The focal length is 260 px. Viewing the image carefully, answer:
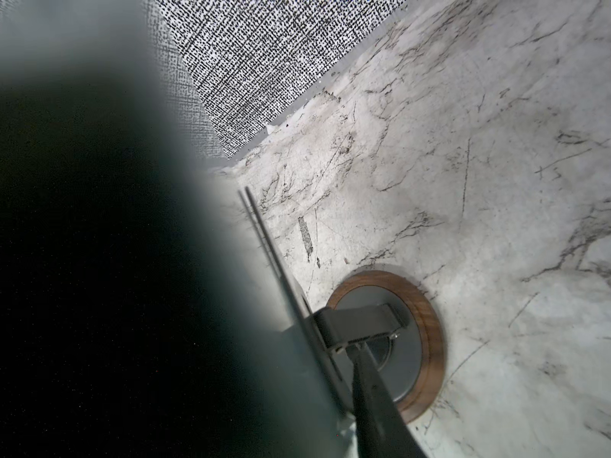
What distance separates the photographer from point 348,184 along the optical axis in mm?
232

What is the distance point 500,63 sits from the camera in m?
0.17

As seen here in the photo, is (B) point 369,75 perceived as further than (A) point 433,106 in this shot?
Yes

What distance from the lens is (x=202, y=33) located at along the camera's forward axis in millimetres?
270

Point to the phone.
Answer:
(82, 278)

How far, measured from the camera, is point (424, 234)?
179 millimetres

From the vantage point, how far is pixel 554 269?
13.0 centimetres

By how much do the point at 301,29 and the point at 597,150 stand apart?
27.0 centimetres

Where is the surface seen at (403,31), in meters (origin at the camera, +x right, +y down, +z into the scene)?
(0.090, -0.169, 0.223)

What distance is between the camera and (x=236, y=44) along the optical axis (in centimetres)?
28.2

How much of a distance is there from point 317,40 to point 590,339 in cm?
32.2

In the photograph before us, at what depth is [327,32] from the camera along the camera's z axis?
27.5cm

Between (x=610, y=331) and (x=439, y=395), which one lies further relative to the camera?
(x=439, y=395)

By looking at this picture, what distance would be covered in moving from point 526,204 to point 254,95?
313mm

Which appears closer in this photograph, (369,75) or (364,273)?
(364,273)

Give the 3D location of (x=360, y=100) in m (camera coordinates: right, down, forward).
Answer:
(0.054, -0.117, 0.241)

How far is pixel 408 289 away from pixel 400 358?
0.137ft

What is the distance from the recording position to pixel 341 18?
26.3 cm
